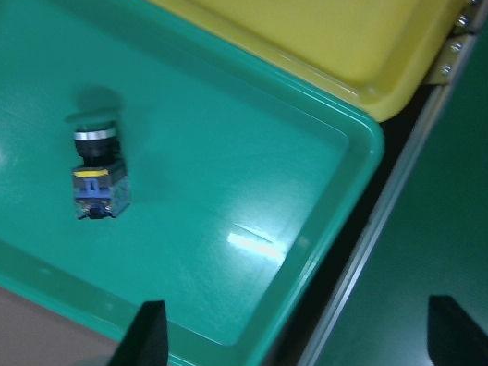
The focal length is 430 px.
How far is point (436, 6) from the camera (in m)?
0.30
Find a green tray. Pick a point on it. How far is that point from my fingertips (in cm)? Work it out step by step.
Where the fingertips would meet: pixel (294, 308), depth ≈ 16.0 cm
Green tray: pixel (251, 164), depth ≈ 34.1 cm
Forward = object depth − fingertip depth = 34.1 − 16.0 = 18.1 cm
Right of the fingertips ≈ -2.0 cm
Down from the fingertips ≈ -4.9 cm
Total distance = √(forward² + right² + down²) = √(18.1² + (-2.0)² + (-4.9)²) = 18.9 cm
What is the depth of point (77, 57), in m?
0.33
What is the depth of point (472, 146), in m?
0.27
